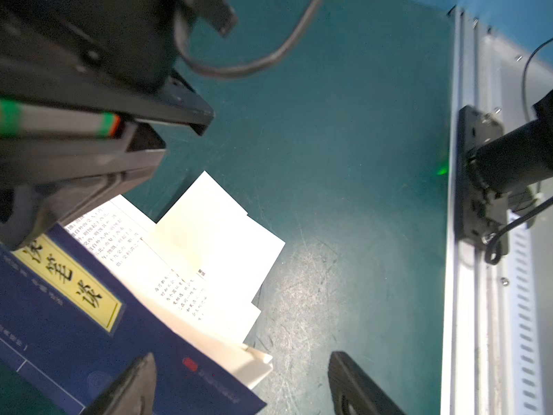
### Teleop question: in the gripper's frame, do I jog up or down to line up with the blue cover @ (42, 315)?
Down.

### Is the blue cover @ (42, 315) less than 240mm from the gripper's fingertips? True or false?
True.

